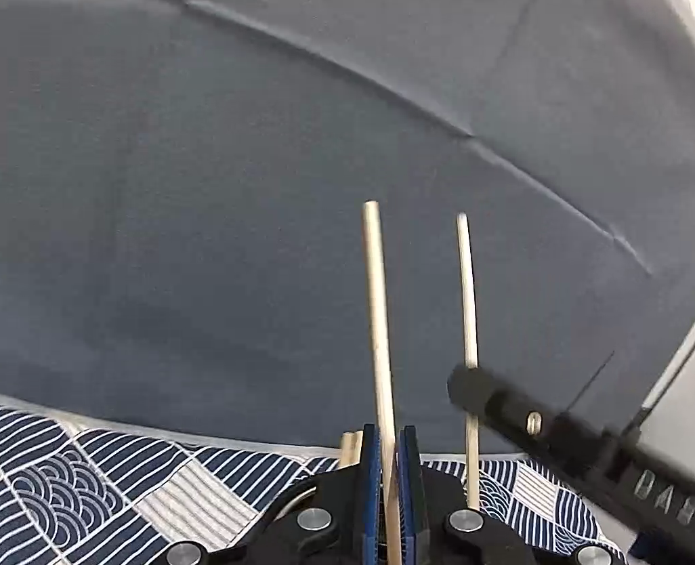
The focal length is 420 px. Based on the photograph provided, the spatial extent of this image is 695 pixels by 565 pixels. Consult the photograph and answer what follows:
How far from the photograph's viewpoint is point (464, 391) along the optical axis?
0.510 ft

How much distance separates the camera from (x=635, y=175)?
1.118 feet

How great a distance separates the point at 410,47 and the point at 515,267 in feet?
0.69

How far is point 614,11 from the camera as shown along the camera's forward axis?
252 millimetres

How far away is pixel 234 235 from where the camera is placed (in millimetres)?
266

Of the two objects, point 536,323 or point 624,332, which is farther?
point 624,332

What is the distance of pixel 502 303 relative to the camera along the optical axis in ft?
1.20

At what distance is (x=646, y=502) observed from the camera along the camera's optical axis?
0.257 ft

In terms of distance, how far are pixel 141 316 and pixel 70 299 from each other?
0.06 m

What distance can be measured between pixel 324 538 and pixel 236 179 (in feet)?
0.73

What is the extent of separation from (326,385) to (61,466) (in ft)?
0.78

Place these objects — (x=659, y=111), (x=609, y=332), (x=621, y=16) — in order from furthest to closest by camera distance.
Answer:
(x=609, y=332), (x=659, y=111), (x=621, y=16)

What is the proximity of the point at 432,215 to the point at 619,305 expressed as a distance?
29.9 centimetres

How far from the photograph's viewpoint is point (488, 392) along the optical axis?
149 mm

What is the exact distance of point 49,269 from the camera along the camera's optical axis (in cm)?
23.3

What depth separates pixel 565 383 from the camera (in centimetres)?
46.5

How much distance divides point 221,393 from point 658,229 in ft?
1.63

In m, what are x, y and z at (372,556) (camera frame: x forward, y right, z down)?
(0.065, 0.004, 0.050)

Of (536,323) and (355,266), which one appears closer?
(355,266)

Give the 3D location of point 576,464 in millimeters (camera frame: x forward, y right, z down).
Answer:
(104, 69, 54)

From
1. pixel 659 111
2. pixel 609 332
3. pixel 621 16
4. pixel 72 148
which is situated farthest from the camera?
pixel 609 332

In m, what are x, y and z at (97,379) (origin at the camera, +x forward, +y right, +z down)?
(0.281, -0.200, 0.069)

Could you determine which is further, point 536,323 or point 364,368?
point 536,323
